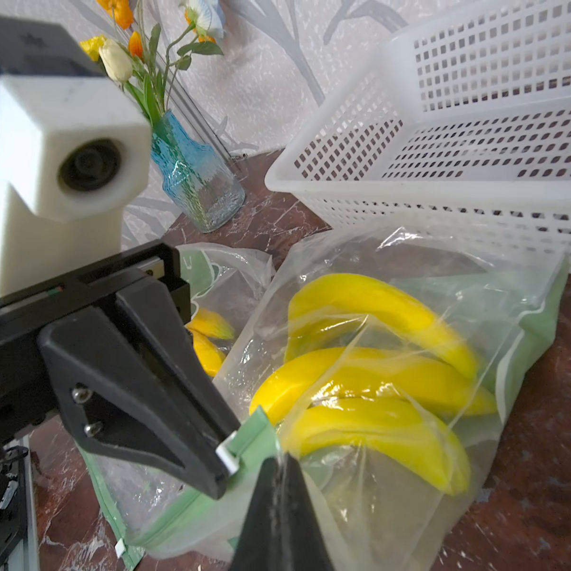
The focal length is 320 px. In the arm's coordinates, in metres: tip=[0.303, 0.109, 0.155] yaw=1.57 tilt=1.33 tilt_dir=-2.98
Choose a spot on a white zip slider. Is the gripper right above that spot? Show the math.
White zip slider: at (226, 455)
Going straight down, the gripper lands at: (423, 562)
Offset right in the image ≈ -0.021 m
Offset up in the image ≈ 0.008 m
Image right, in the arm's axes = (cos(yaw), sin(yaw)) = (cos(1.57), sin(1.57)) = (0.001, 1.000)
Image up, in the arm's axes = (-sin(yaw), cos(yaw)) = (-1.000, 0.001)
Move = offset right · image right + offset up · image up = -0.021 · (0.001, 1.000) + 0.008 · (-1.000, 0.001) = (-0.008, -0.021) m
Goal = tip + move = (0.303, 0.109) + (-0.008, -0.021) = (0.295, 0.088) m
Length of the move = √((-0.008)² + (-0.021)²) = 0.022 m
Lined up (within 0.02 m)? 0.022 ≥ 0.02, so no
